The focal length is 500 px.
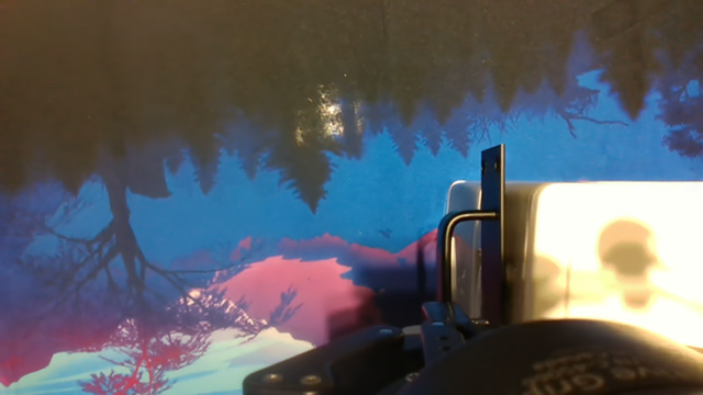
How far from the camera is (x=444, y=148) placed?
0.42 m

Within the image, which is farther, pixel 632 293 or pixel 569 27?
pixel 569 27

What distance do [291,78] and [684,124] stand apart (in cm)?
33.5

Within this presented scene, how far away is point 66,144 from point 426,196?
0.986 ft

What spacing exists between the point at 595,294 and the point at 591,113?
24.6cm

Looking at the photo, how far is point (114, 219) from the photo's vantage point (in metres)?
0.41

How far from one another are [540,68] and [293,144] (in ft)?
0.71

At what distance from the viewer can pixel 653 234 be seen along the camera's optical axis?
0.22 metres

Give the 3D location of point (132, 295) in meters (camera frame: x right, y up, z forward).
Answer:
(-0.188, -0.080, 0.415)

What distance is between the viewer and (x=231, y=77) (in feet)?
1.35

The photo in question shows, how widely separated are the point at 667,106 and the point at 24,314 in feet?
1.86

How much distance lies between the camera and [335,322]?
0.42m

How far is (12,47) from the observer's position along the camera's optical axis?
0.41m

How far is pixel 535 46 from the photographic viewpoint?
1.367ft

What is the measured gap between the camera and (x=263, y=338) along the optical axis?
1.376 feet

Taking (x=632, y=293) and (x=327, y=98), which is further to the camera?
(x=327, y=98)

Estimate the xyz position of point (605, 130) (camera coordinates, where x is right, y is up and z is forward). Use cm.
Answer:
(20.9, 5.9, 42.2)

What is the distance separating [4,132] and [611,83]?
505 millimetres

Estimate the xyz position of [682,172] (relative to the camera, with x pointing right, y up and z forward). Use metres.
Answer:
(0.277, 0.023, 0.426)

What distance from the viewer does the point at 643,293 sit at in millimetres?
224

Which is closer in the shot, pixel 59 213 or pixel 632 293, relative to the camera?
pixel 632 293
